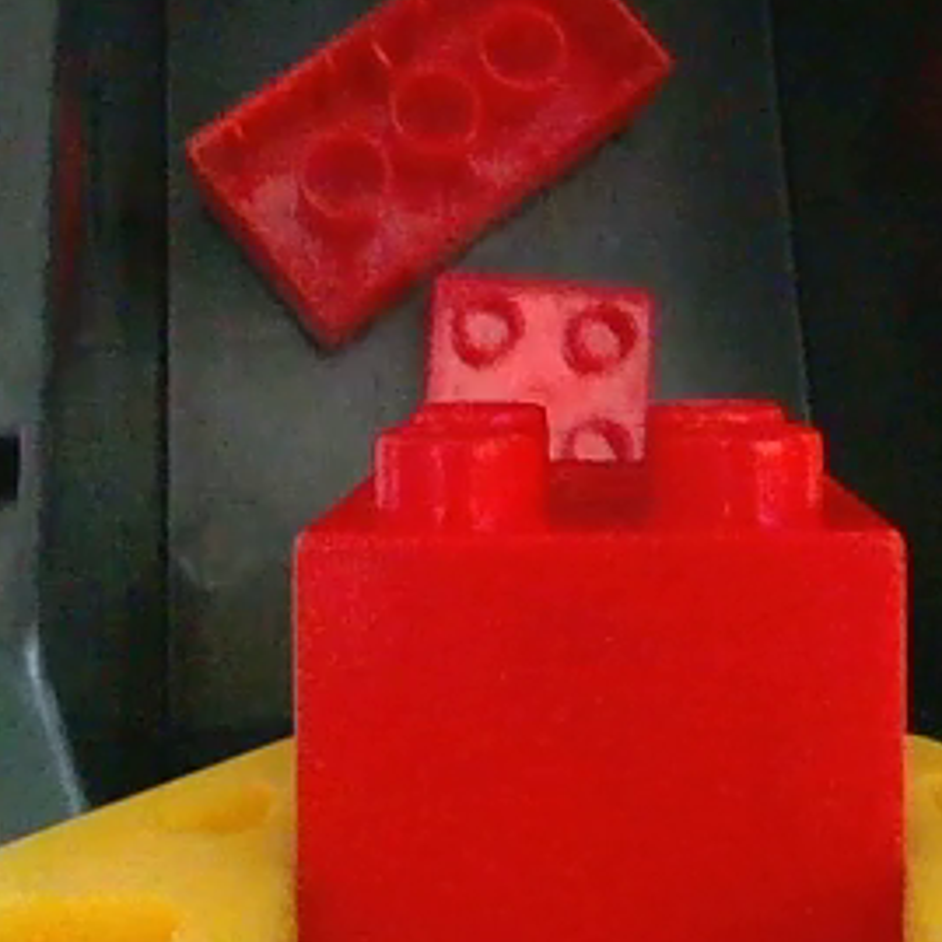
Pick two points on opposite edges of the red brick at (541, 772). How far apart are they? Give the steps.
Actual size ≈ 3.2 cm
Edges: (299, 772), (901, 772)
Size in the image = 901 − 299 = 602 px
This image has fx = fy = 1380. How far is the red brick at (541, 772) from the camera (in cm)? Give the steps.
Depth = focal length × actual size ÷ size in the image = 1380 × 3.2 ÷ 602 = 7.3 cm
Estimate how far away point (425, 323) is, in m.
0.193
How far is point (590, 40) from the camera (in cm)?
20.2
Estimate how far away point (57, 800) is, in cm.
13.5
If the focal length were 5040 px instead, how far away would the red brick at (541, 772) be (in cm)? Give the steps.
Depth = focal length × actual size ÷ size in the image = 5040 × 3.2 ÷ 602 = 26.8 cm
